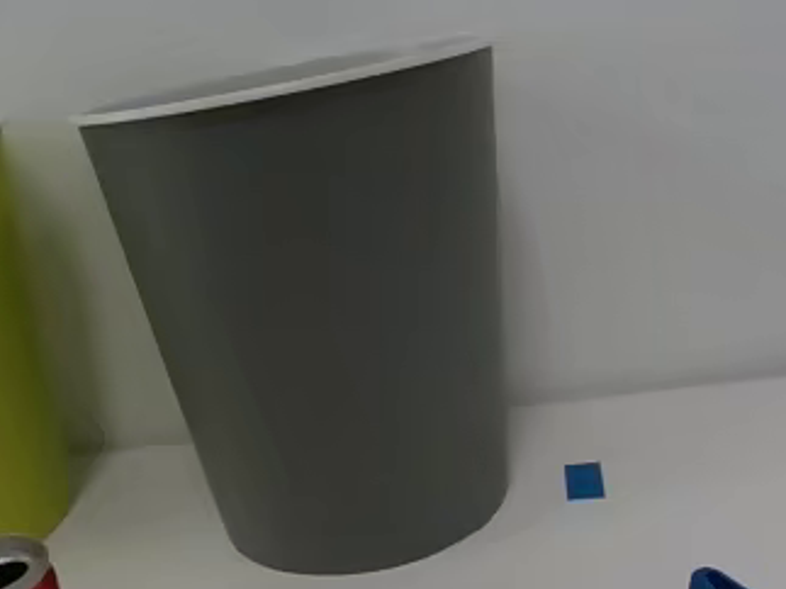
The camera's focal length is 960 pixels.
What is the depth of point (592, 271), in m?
0.576
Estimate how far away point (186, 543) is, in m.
0.515
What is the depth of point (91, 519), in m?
0.561
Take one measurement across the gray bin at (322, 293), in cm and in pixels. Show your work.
Real size ≈ 16.2 cm
Edges: (164, 353), (497, 284)
Apparent size = √((497 − 164)² + (353 − 284)²) = 340 px
